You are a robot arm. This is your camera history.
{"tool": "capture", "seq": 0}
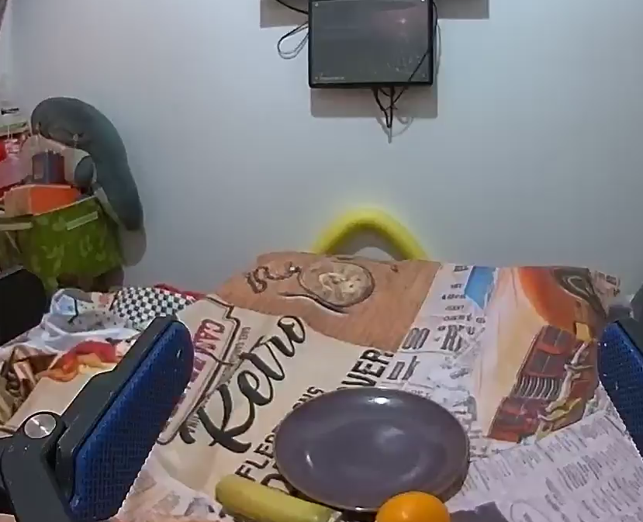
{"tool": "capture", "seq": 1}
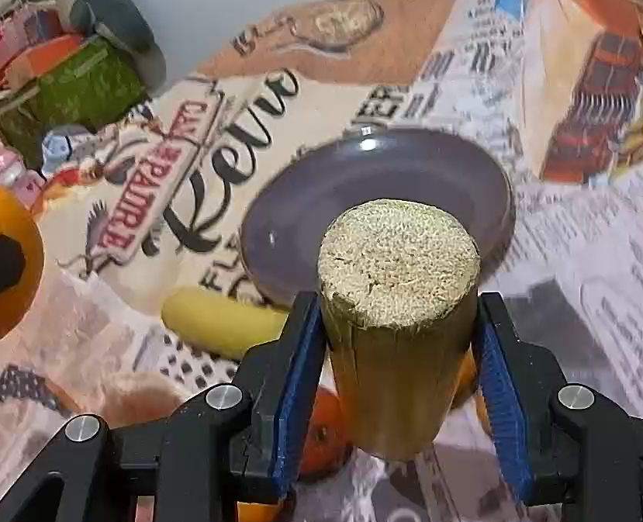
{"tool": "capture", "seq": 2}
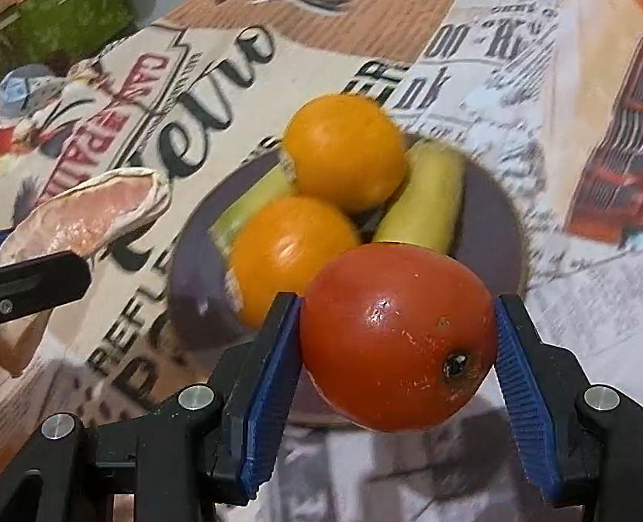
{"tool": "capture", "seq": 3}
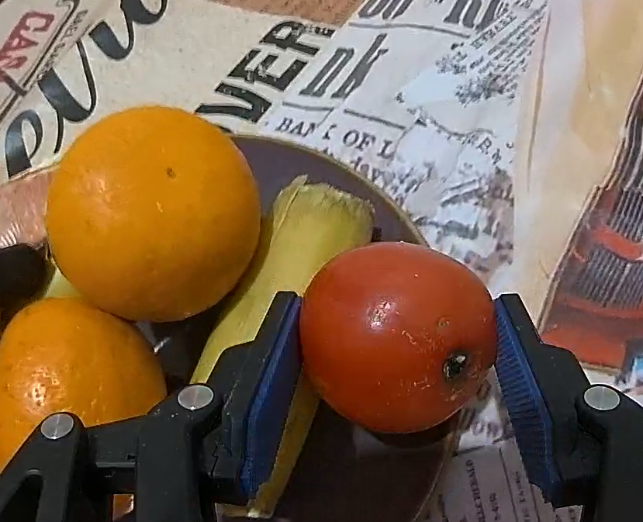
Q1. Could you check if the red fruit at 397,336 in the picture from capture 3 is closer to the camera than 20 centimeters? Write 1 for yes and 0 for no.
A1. 1

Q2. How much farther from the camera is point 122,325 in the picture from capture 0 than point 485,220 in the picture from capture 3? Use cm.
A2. 76.6 centimeters

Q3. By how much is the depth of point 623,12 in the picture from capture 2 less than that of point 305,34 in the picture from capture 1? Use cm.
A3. 26.6 centimeters

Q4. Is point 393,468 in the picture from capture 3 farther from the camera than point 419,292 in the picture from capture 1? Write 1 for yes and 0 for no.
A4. 1

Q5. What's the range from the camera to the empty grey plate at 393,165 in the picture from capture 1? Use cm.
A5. 37.6 centimeters

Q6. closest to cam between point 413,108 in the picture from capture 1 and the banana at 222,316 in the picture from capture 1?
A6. the banana at 222,316 in the picture from capture 1

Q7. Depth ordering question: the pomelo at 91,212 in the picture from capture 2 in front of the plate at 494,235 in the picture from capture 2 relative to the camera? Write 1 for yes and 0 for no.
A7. 1

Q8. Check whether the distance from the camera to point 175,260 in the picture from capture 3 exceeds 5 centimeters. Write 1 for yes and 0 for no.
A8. 1

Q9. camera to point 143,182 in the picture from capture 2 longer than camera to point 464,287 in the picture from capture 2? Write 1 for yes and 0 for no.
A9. 1

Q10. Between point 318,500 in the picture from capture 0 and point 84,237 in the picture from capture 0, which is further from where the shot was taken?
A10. point 84,237 in the picture from capture 0

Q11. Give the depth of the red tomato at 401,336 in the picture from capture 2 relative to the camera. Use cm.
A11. 9.8 centimeters

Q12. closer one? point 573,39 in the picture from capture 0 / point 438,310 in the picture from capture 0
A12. point 438,310 in the picture from capture 0

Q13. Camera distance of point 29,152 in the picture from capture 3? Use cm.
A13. 24.9 centimeters

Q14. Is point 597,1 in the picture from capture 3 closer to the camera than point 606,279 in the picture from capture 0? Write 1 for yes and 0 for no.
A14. 1

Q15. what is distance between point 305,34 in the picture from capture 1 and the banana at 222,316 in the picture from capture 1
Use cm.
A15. 45.1 centimeters

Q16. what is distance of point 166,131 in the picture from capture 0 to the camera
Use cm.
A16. 167.8 centimeters

